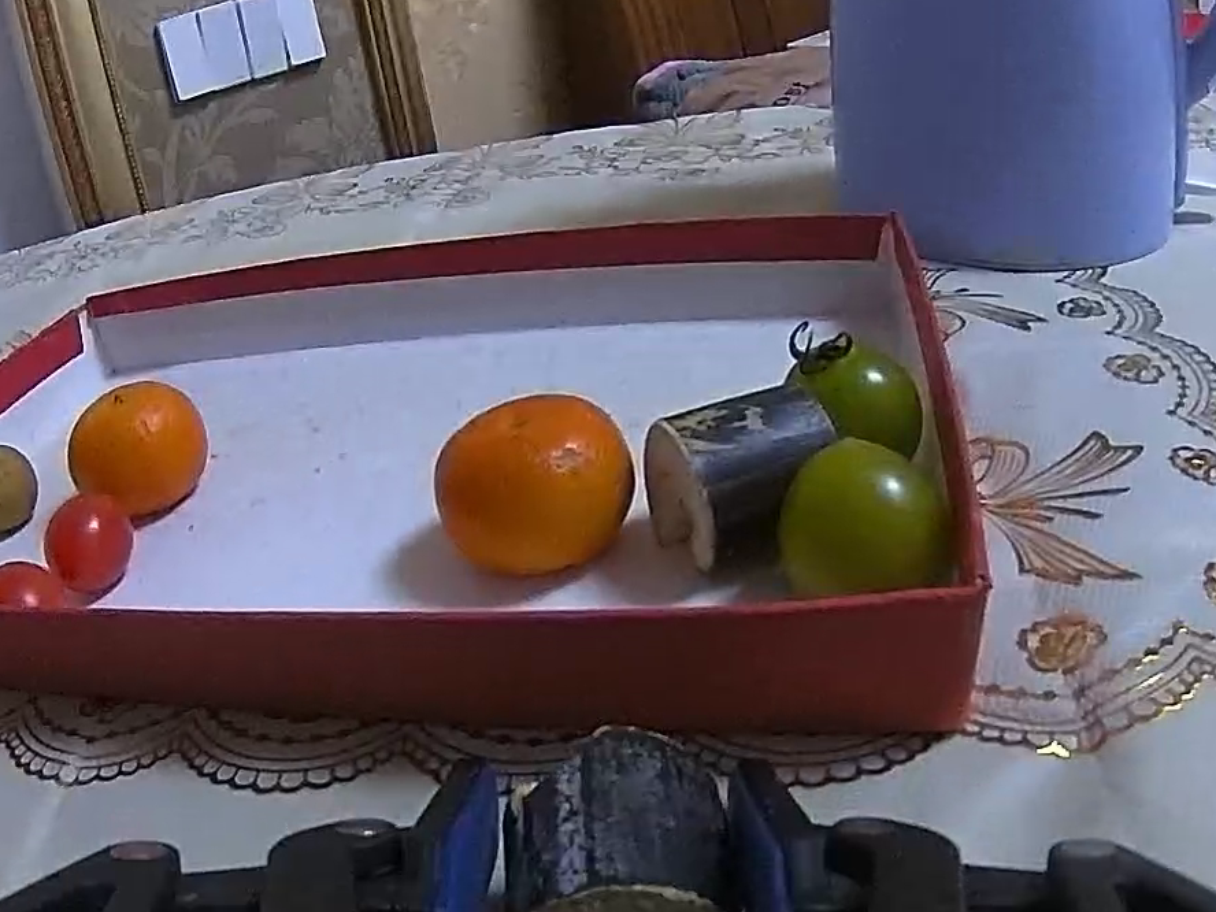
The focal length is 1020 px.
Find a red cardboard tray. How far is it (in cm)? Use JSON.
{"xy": [301, 584], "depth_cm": 24.2}
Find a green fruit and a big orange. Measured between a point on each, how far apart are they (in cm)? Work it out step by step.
Green fruit: at (857, 385), depth ≈ 21.8 cm
Big orange: at (538, 478), depth ≈ 21.2 cm
Gap across the image ≈ 7.2 cm
Depth gap = 21.8 − 21.2 = 0.6 cm
Straight-line distance = √(gap across the image² + depth gap²) = √(7.2² + 0.6²) = 7.2 cm
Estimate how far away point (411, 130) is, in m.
1.066
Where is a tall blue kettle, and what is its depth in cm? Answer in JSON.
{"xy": [1018, 82], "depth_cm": 32.0}
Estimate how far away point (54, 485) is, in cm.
31.0
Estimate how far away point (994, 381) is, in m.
0.277
